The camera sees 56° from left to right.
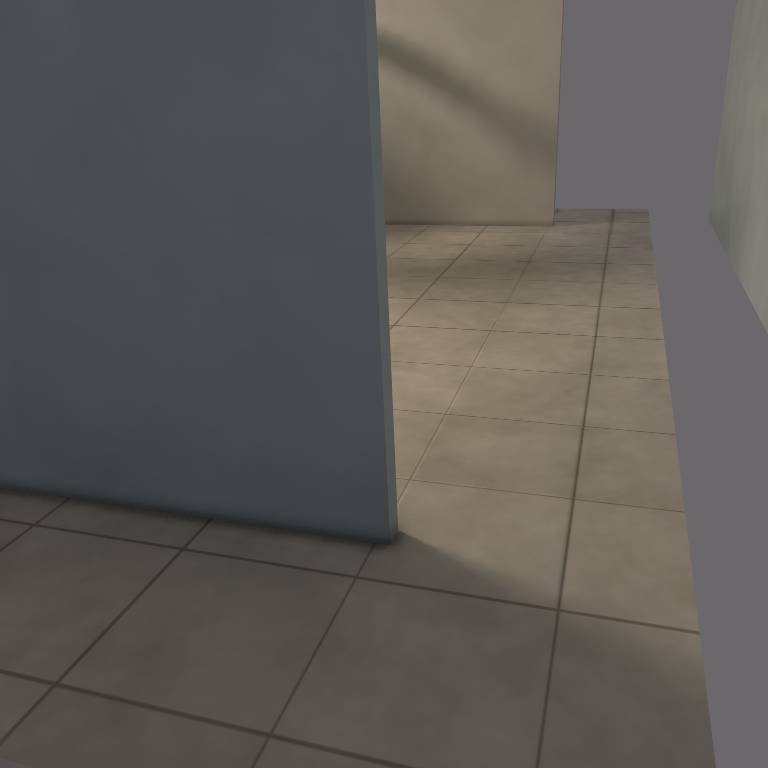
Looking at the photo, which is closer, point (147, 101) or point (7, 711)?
point (7, 711)

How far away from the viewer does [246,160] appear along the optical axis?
1098 millimetres

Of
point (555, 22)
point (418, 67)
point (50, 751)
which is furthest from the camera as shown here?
point (418, 67)

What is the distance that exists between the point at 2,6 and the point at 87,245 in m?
0.376

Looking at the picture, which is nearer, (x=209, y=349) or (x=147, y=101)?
(x=147, y=101)

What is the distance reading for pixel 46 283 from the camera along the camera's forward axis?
1.300m

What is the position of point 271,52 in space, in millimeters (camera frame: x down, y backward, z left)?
(-468, -1025, 159)

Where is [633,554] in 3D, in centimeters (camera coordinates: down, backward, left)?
(29.0, -123.5, -42.4)

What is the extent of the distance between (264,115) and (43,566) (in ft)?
2.811

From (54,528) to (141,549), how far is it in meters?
0.208

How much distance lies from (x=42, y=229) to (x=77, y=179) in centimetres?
12.5

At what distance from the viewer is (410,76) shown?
3.895 m

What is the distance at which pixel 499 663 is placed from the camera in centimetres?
101.8

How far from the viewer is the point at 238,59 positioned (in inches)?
41.08

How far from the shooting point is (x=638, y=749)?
2.883ft

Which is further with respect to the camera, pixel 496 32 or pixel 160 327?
pixel 496 32

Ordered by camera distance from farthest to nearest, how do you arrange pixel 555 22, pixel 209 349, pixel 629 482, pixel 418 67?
pixel 418 67 → pixel 555 22 → pixel 629 482 → pixel 209 349

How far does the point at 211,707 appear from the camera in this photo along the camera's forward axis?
0.968 m

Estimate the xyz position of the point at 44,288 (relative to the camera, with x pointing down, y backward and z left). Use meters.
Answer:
(-0.172, -1.306, 0.610)

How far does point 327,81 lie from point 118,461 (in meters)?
0.822

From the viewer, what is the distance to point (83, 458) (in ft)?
4.714

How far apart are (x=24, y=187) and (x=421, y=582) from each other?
94.3 cm

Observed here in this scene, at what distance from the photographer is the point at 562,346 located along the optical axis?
86.63 inches
